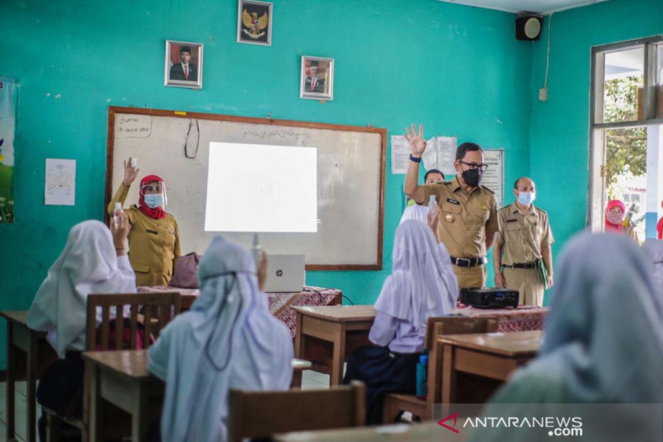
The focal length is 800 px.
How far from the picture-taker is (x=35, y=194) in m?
5.97

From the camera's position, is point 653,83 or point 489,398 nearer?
point 489,398

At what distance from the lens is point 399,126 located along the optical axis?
741 cm

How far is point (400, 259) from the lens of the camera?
4051 millimetres

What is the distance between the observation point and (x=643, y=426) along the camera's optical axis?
142 cm

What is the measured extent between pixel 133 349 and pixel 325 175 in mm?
3814

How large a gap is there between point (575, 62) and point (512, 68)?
64 cm

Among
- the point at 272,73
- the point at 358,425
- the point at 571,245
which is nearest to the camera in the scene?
the point at 571,245

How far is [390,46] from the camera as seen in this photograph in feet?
24.3

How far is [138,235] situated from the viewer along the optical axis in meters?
5.71

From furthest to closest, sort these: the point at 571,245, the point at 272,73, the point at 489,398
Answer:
the point at 272,73, the point at 489,398, the point at 571,245

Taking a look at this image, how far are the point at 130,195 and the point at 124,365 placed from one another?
3527 mm

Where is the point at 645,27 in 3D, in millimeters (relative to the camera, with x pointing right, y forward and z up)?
(2813, 7156, 1732)

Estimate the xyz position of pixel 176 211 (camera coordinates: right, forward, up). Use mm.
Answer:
(-1249, 6430, 73)

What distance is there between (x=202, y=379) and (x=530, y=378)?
1.34m

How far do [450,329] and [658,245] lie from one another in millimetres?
2061

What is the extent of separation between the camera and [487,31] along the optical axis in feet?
26.1

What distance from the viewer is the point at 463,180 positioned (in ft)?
18.1

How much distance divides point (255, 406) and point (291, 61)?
531 centimetres

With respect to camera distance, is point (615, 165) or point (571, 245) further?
point (615, 165)

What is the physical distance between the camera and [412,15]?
754 cm

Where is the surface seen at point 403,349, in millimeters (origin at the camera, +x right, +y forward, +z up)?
(351, 3912, -630)

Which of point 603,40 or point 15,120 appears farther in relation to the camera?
point 603,40
